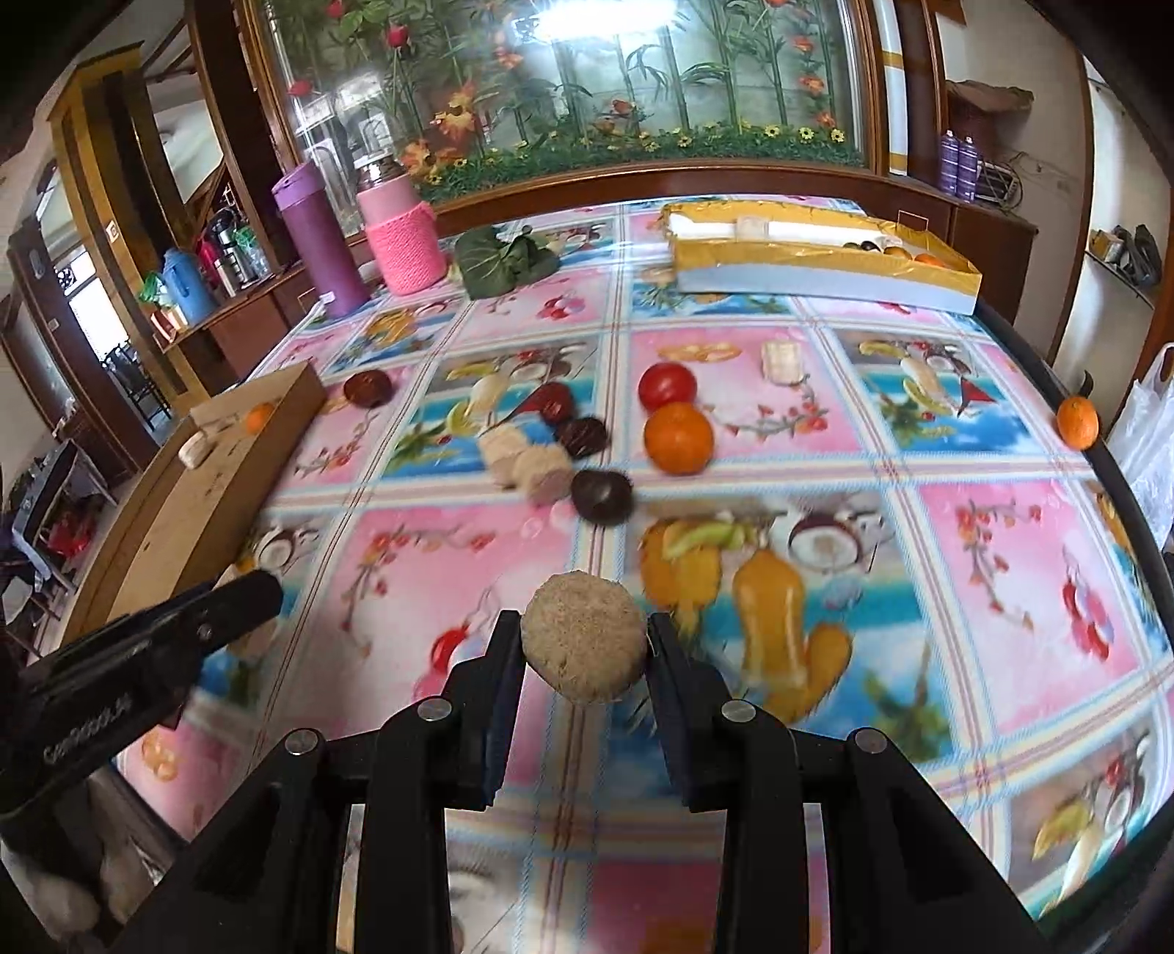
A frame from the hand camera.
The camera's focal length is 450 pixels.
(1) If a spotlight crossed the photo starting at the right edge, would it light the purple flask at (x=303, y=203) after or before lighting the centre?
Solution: After
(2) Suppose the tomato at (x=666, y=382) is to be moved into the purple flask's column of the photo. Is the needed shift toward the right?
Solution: No
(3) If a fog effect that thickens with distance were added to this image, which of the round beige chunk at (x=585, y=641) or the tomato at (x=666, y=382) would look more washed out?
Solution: The tomato
